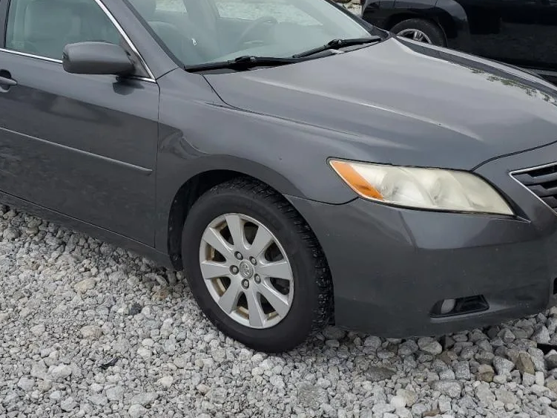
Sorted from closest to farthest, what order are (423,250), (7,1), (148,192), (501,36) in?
(423,250)
(148,192)
(7,1)
(501,36)

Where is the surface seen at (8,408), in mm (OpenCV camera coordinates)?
(-1083, 799, 3035)

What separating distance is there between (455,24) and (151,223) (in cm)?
542

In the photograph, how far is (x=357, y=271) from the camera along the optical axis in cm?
292

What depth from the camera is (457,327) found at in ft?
9.74

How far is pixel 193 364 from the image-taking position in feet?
11.0

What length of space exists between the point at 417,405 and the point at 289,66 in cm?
159

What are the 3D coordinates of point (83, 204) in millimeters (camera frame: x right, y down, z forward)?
(-980, -22, 3763)

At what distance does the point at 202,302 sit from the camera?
347cm

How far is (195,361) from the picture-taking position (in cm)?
336

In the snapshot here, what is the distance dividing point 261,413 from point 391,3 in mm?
6159

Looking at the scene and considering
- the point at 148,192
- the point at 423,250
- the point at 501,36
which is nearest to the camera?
the point at 423,250

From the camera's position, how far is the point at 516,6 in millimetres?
7536

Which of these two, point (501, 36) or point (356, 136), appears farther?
point (501, 36)

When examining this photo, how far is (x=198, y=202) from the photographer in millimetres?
3271

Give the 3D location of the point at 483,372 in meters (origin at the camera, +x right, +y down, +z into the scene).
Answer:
(0.85, 0.68, 3.30)

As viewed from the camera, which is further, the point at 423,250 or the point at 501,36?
the point at 501,36

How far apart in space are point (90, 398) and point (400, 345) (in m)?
1.38

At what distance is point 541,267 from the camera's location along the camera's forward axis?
9.81 ft

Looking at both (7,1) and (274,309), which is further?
(7,1)

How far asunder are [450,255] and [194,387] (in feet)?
3.89

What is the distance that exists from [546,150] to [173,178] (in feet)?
5.07

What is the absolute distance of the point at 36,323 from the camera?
144 inches
